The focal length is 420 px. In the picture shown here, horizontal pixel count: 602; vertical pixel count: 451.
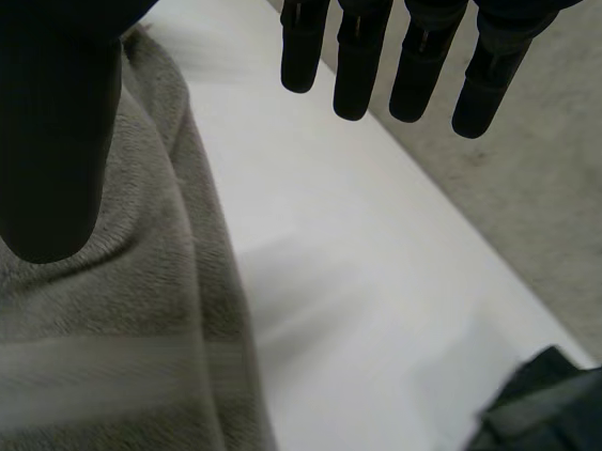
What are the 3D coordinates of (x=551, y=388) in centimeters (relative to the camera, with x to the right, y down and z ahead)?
(18.7, 12.2, 31.6)

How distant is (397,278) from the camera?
1.356ft

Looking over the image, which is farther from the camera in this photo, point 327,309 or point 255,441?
point 327,309

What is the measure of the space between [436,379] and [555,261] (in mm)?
345

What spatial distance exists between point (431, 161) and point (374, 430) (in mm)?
474

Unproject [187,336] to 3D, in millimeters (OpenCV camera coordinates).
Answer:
(-62, 61, 228)

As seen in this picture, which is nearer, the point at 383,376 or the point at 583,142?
the point at 383,376

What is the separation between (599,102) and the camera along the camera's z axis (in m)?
0.519

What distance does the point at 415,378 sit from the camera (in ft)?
1.093

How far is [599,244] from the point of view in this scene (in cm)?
55.0

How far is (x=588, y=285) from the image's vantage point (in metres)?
0.566

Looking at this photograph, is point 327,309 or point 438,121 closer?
point 327,309

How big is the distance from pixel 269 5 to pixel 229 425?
2.446ft

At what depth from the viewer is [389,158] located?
2.028 feet

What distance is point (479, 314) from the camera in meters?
0.462

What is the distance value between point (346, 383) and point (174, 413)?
5.16 inches

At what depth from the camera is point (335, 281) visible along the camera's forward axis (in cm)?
35.6

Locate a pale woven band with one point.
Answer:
[59, 369]
